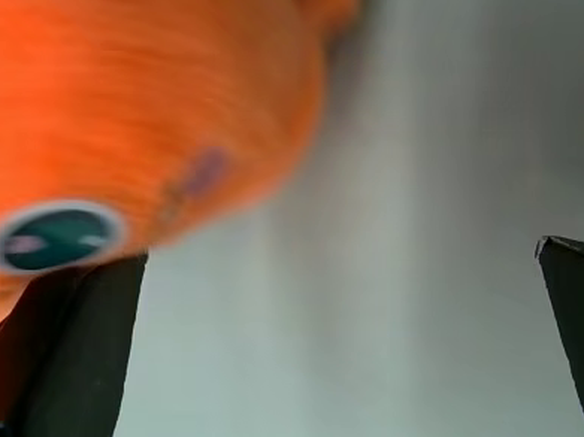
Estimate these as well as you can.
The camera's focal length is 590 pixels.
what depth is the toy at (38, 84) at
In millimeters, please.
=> 67 millimeters
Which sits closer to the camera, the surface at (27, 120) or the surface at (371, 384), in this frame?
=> The surface at (27, 120)
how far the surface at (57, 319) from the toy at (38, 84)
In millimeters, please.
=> 27 millimeters
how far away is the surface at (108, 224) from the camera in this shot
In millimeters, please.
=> 76 millimeters
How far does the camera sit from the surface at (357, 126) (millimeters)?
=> 133 millimeters
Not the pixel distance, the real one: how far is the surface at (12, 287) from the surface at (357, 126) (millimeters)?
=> 82 millimeters
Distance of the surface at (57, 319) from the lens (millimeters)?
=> 69 millimeters
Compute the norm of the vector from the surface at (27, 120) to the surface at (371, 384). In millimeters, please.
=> 111 millimeters
